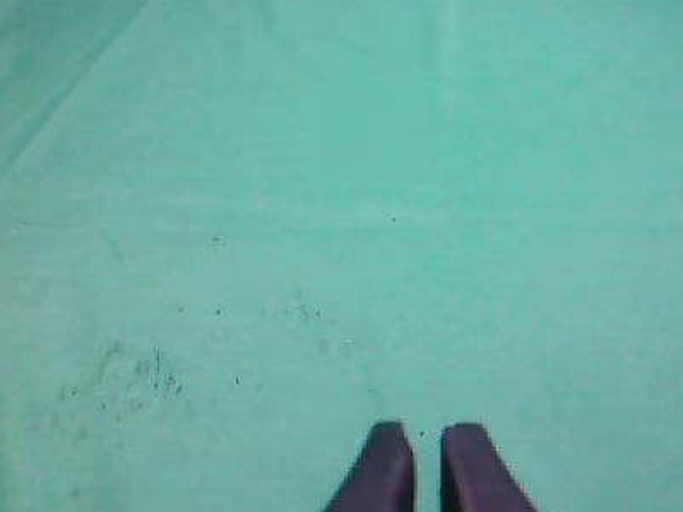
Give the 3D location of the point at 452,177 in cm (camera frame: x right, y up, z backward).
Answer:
(5.4, 3.8, -40.6)

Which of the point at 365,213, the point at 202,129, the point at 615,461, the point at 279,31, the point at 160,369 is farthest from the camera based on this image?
the point at 279,31

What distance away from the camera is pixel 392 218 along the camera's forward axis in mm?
387

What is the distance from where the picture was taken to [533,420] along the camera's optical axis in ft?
0.932

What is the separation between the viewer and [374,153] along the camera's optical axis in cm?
43.5

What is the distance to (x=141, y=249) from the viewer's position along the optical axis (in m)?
0.397

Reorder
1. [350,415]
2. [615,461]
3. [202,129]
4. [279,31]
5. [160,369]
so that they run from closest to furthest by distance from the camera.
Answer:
[615,461]
[350,415]
[160,369]
[202,129]
[279,31]

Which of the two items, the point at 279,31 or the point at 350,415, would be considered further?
the point at 279,31

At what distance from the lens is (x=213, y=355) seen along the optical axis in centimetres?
33.3

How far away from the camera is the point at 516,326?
320 millimetres

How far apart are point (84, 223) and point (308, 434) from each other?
0.185 m

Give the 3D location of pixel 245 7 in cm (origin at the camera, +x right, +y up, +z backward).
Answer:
(-6.9, 18.0, -61.6)

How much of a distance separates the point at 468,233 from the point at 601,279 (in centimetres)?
6.4

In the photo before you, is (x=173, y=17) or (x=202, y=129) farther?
(x=173, y=17)

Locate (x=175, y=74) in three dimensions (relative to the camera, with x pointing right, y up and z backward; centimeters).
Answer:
(-10.4, 11.5, -54.3)

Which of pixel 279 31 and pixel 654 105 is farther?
pixel 279 31

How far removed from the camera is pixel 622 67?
1.539 ft

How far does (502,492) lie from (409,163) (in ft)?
1.103

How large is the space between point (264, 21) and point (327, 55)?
8.3 centimetres

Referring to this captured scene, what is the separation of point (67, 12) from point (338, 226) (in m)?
0.376

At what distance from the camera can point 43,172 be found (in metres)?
0.468

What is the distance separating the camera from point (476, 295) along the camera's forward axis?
0.337 metres

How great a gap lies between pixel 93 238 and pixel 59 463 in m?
0.135
